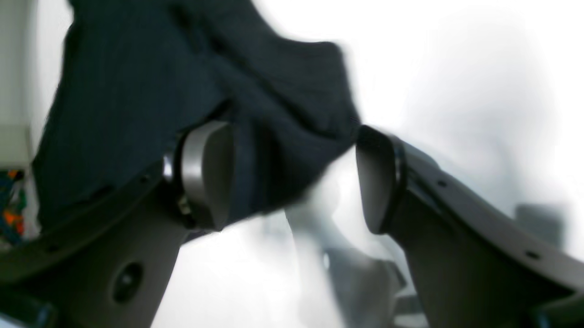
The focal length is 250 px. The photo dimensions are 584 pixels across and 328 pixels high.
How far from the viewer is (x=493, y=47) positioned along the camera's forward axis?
0.252ft

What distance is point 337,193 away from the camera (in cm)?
11.1

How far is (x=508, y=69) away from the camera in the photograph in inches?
2.95

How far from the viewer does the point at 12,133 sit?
525 mm

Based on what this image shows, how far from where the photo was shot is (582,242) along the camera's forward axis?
0.068m

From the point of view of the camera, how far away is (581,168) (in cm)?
6.7

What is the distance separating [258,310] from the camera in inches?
5.72

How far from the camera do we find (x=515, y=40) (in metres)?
0.074
